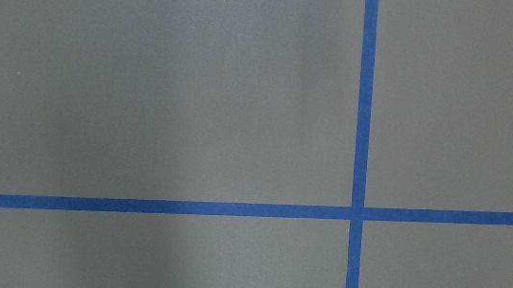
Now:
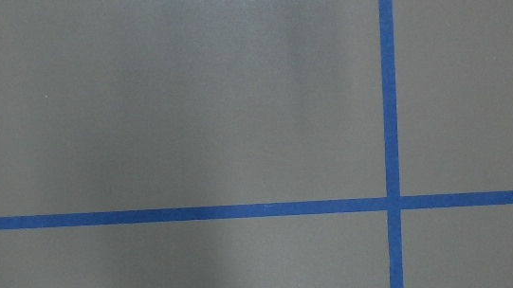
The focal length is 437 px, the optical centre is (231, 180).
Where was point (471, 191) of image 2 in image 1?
[431, 209]
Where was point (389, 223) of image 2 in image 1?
[350, 232]
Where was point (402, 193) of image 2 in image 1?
[366, 204]
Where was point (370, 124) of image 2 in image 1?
[343, 135]
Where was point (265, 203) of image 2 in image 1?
[232, 202]
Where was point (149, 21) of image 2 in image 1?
[133, 5]
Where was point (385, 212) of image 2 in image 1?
[348, 221]
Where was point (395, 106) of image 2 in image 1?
[369, 120]
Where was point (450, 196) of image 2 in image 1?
[411, 212]
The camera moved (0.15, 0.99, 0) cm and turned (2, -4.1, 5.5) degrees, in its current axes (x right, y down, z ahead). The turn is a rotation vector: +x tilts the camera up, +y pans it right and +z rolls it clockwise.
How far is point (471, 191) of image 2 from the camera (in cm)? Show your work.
Match in image 1: (431, 209)
Lens distortion: small
With the camera's turn undone = (431, 209) rotated by (-2, 4.1, -5.5) degrees = (473, 204)
Disparity in y = 204 - 191 = 13 px
Pixels from centre = 204 - 180 = 24 px
Depth = (focal length * move down - pixels from centre * move ahead) / disparity = (437 * 0.99 - 24 * 0) / 13 = (432.63 - 0) / 13 = 432.63 / 13 = 33.3 cm
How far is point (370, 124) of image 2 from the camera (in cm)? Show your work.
Match in image 1: (343, 135)
Lens distortion: small
With the camera's turn undone = (343, 135) rotated by (-2, 4.1, -5.5) degrees = (372, 137)
Disparity in y = 137 - 124 = 13 px
Pixels from centre = 137 - 180 = -43 px
Depth = (focal length * move down - pixels from centre * move ahead) / disparity = (437 * 0.99 - (-43) * 0) / 13 = (432.63 - 0) / 13 = 432.63 / 13 = 33.3 cm
